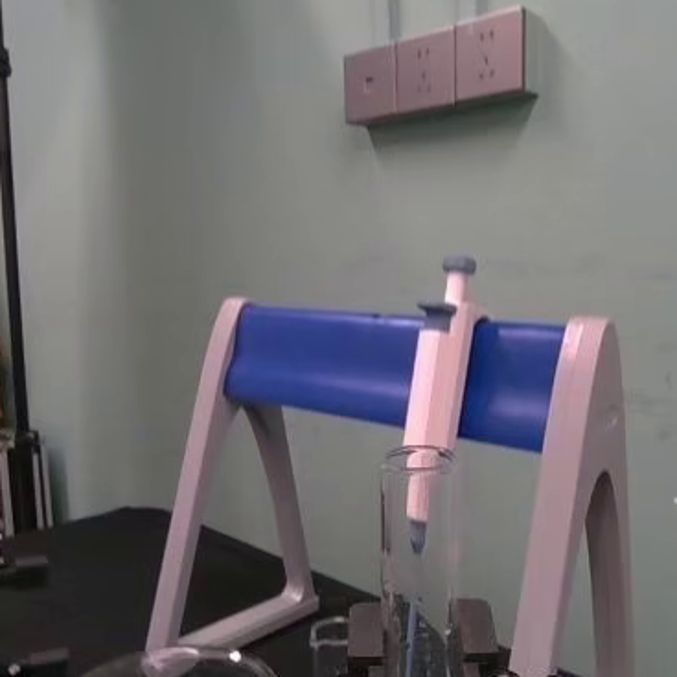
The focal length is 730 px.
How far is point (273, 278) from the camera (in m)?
1.130
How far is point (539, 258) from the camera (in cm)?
82.5
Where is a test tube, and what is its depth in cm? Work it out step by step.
Position in the image: (420, 554)
Edge pixels: (383, 609), (453, 609)
Apparent size = 453 - 383 = 70 px
True size: about 1.5 cm
Distance from the camera = focal length * true size / apparent size = 730 * 1.5 / 70 = 15.6 cm
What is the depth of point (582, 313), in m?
0.798
